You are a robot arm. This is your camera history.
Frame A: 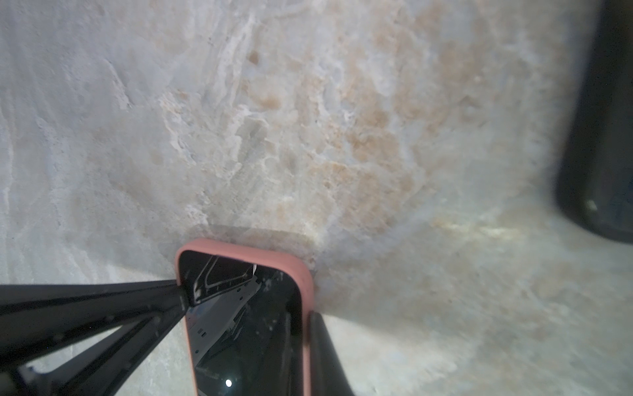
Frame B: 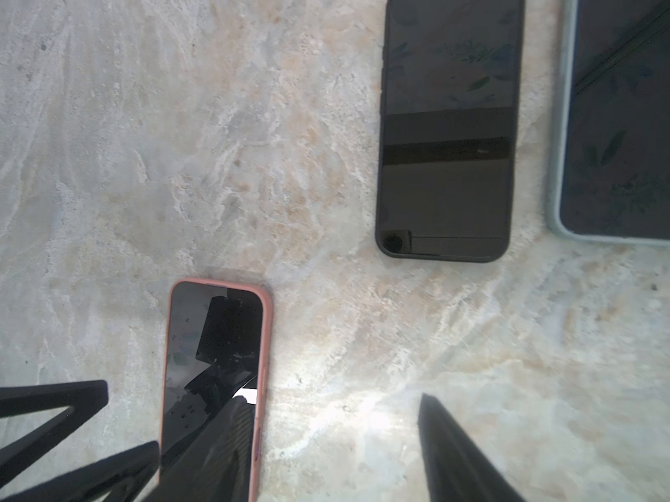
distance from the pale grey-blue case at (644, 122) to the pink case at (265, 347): 9.3 in
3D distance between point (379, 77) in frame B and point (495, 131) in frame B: 3.0 in
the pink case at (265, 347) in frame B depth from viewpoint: 7.4 in
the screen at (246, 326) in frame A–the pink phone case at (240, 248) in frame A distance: 1.5 in
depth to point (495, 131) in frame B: 6.1 in
